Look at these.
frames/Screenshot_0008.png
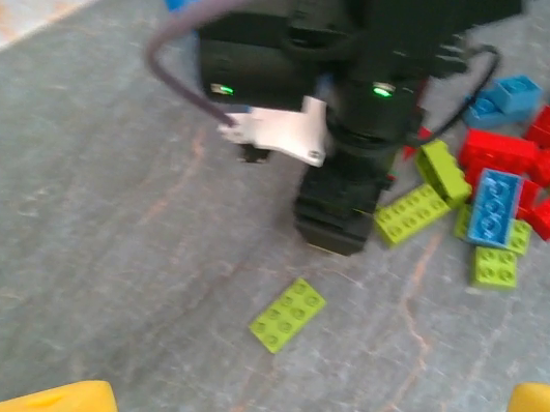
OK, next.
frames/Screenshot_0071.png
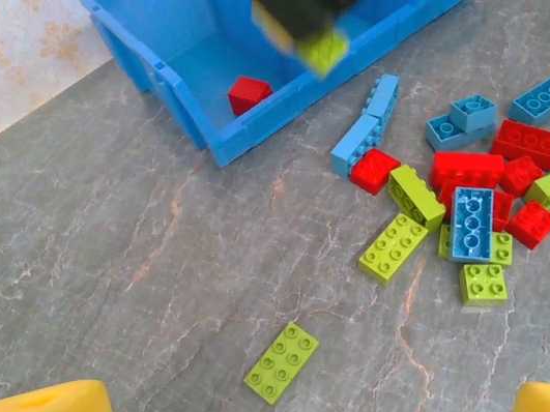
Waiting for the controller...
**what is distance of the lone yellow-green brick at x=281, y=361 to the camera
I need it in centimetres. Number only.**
34.1

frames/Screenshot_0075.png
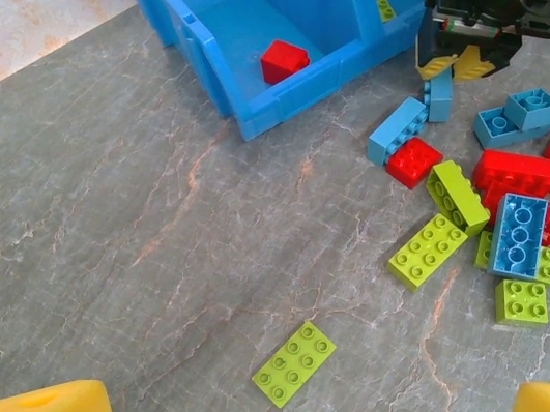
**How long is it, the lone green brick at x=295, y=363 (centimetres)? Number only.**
6.4

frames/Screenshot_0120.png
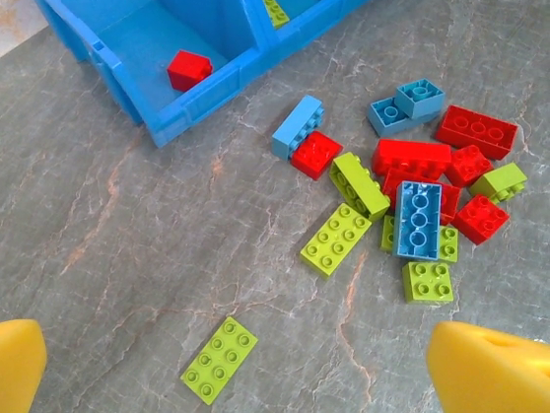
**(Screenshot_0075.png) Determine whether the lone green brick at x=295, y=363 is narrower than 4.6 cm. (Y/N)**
Y

